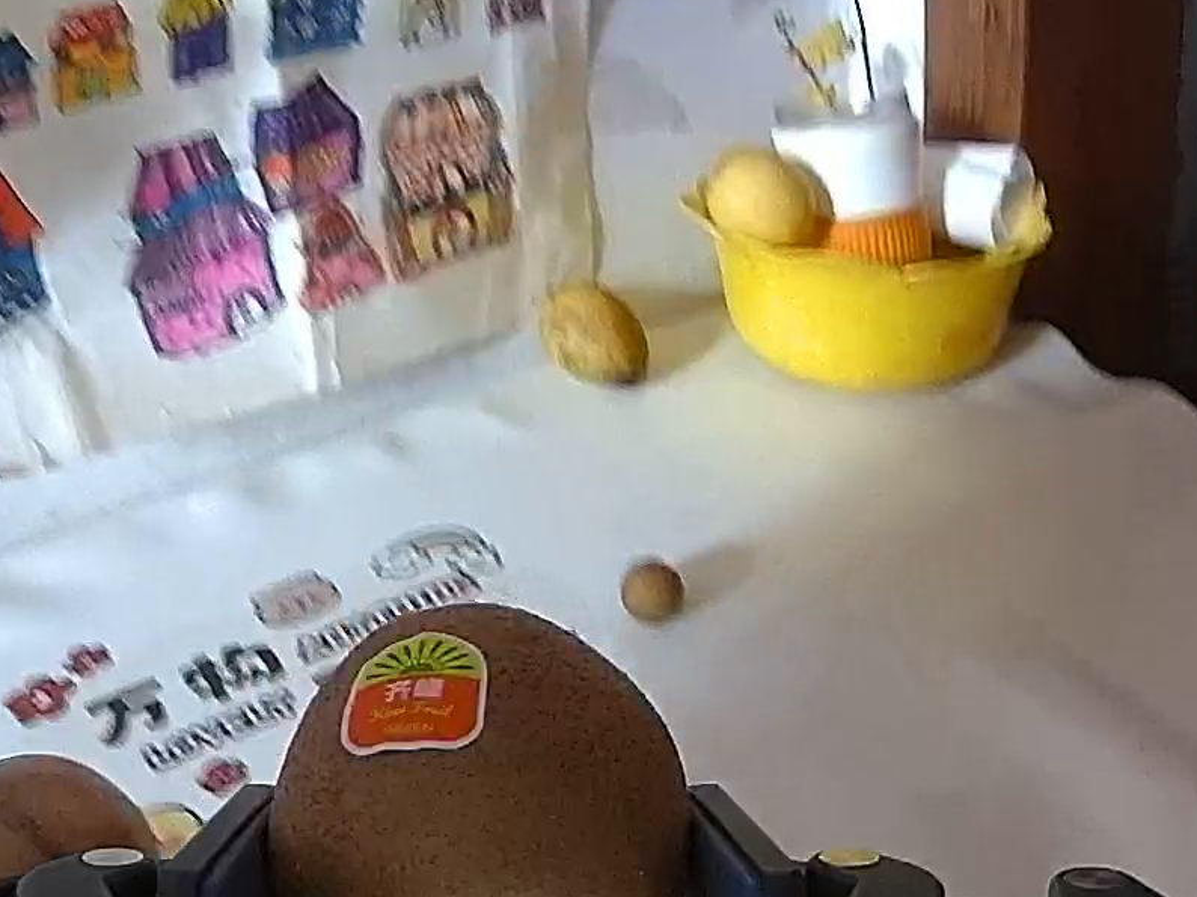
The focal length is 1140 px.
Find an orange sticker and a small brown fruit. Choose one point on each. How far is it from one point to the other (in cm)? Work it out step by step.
Orange sticker: pixel (422, 694), depth ≈ 12.3 cm
Small brown fruit: pixel (481, 795), depth ≈ 11.4 cm
Difference in the image plane ≈ 1.1 cm
Depth difference = 12.3 − 11.4 = 0.9 cm
Total distance = √(difference in the image plane² + depth difference²) = √(1.1² + 0.9²) = 1.4 cm
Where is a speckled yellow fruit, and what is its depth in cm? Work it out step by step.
Location: (590, 332)
Edge pixels: (540, 333), (645, 333)
Size in pixels = 645 − 540 = 105 px
Actual size ≈ 6.2 cm
Distance from the camera = focal length × actual size / size in pixels = 1140 × 6.2 / 105 = 67.3 cm
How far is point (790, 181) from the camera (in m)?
0.557
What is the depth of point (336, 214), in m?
0.577
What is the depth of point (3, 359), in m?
0.529
